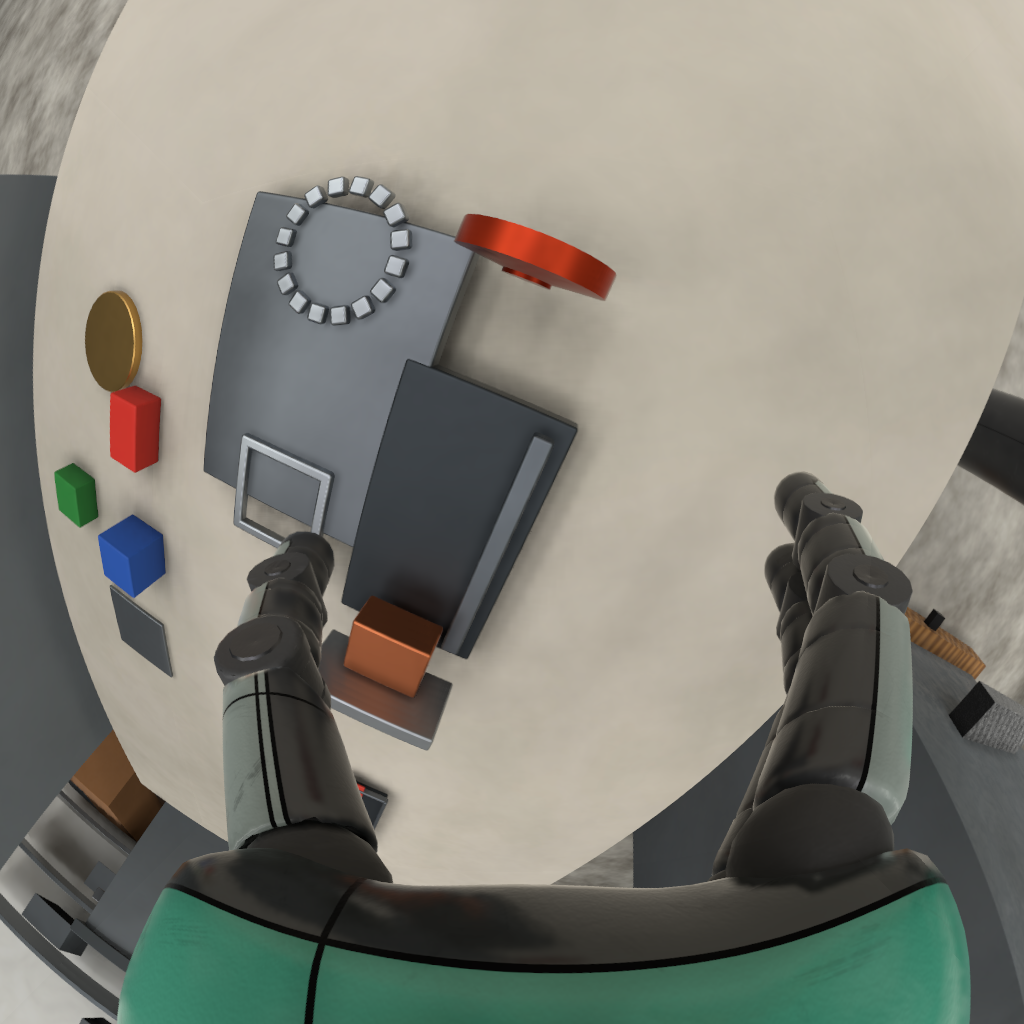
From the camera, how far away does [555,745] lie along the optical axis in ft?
1.212

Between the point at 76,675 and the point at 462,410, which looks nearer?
the point at 462,410

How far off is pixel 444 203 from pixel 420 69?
0.098 meters

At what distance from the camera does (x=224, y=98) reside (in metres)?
0.185

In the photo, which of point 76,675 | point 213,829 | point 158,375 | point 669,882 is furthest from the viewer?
point 669,882

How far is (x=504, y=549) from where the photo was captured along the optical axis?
0.848ft

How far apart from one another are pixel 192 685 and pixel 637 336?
0.597 metres

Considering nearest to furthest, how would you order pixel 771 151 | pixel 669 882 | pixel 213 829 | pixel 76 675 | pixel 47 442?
pixel 771 151, pixel 47 442, pixel 76 675, pixel 213 829, pixel 669 882

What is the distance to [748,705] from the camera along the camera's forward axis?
32.3cm

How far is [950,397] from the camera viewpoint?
201mm

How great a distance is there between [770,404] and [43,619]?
99.7 cm

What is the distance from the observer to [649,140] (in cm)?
18.2

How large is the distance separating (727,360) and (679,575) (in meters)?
0.139

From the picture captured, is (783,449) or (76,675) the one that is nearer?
(783,449)

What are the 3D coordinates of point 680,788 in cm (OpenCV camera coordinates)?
(16.8, 27.6, 37.9)

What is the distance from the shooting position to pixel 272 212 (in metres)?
0.204

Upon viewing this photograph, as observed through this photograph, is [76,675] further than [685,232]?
Yes

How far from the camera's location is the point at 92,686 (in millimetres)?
618

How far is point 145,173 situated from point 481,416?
357mm

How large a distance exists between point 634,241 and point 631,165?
45 millimetres

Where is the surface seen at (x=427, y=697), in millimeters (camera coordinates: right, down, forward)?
(-56, 124, 285)

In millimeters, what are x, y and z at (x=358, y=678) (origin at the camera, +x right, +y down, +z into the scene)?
(-100, 109, 275)

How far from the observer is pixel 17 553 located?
392mm
